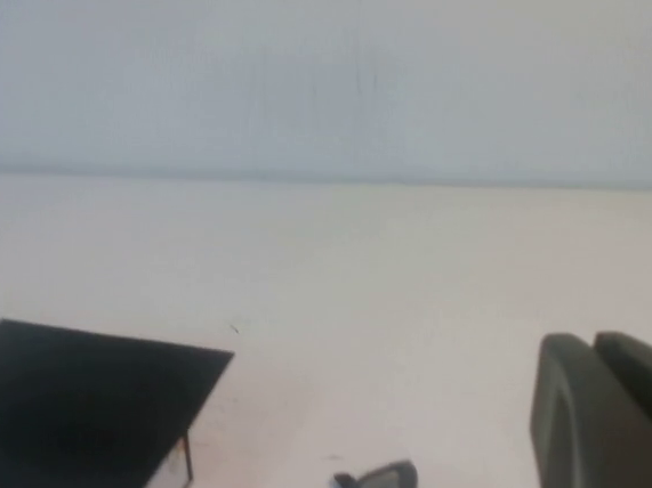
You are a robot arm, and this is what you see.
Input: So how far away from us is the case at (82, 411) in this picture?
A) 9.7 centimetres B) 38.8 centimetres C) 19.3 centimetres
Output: B
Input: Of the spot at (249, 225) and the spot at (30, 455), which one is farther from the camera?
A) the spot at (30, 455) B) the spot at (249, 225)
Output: B
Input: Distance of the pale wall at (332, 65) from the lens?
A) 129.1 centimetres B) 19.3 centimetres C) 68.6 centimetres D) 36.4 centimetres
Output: C
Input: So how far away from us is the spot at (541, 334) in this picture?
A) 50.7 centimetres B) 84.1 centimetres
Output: A
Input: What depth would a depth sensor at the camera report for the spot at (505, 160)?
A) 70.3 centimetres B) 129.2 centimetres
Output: A
